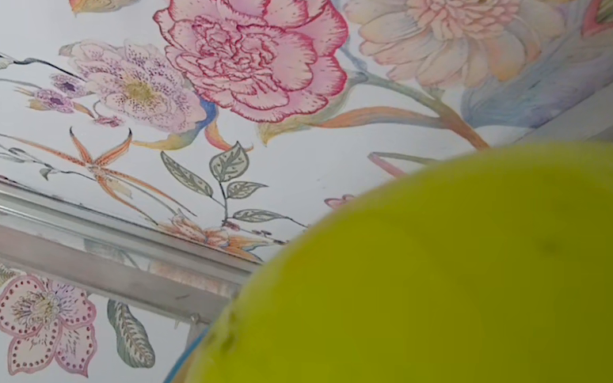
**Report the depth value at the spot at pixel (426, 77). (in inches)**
13.1 inches

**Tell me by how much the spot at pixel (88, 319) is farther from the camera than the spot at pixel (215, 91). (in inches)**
11.8 inches

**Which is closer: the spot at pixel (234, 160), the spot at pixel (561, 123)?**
the spot at pixel (561, 123)

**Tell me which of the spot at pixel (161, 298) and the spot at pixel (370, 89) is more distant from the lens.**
the spot at pixel (370, 89)

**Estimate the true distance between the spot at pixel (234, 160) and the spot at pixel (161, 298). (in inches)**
11.0 inches

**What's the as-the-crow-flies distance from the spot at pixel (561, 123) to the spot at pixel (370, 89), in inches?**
4.0 inches

